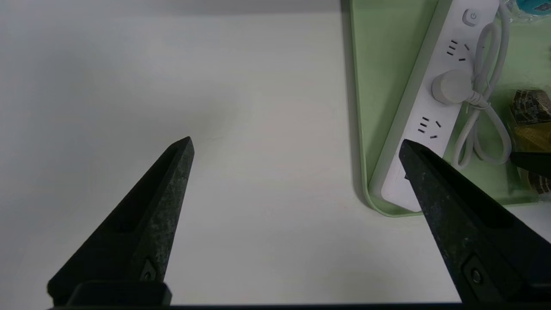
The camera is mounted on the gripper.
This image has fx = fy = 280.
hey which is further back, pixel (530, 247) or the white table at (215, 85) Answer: the white table at (215, 85)
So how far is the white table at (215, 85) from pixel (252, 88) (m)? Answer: about 0.04m
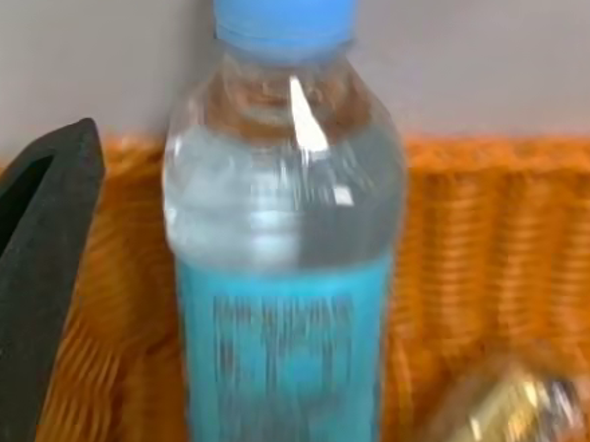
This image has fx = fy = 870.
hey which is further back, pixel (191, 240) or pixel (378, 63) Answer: pixel (378, 63)
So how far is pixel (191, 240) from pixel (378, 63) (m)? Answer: about 0.09m
